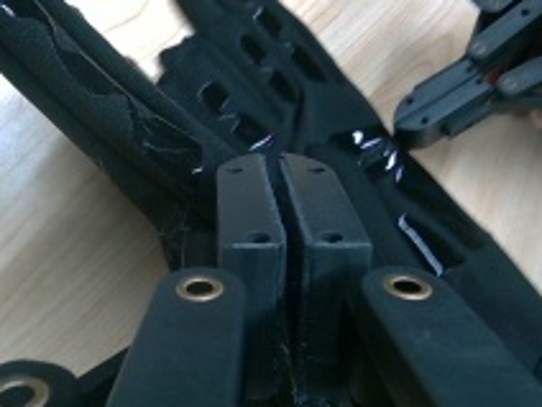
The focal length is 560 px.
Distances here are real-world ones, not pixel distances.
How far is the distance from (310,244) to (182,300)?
0.072 feet

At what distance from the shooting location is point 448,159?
10.78 inches

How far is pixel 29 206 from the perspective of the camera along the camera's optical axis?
155 millimetres

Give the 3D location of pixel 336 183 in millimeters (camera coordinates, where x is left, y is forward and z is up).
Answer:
(-12, 105, 4)

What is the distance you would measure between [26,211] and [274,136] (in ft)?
0.30

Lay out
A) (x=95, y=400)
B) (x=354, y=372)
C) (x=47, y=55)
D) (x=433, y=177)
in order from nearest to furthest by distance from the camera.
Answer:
1. (x=95, y=400)
2. (x=354, y=372)
3. (x=47, y=55)
4. (x=433, y=177)

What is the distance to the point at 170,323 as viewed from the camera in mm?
69

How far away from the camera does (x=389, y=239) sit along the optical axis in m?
0.21

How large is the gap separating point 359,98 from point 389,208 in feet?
0.18

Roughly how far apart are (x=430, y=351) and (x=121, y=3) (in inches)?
7.58

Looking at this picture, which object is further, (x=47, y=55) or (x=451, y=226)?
(x=451, y=226)

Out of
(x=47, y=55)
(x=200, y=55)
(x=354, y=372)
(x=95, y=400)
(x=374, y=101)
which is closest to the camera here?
(x=95, y=400)

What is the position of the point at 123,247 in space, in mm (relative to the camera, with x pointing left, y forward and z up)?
(44, 164, -13)

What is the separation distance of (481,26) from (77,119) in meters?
0.20

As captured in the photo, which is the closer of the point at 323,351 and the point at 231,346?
the point at 231,346

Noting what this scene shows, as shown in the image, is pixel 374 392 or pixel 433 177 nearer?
pixel 374 392

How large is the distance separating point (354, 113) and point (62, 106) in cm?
14.6

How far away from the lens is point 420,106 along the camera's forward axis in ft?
0.77

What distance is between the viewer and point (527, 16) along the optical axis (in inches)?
9.55

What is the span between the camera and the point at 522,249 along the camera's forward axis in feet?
0.88

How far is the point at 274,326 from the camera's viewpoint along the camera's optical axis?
87mm

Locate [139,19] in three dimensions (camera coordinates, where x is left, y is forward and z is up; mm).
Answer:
(52, 214, 72)

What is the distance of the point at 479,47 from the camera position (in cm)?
24.3
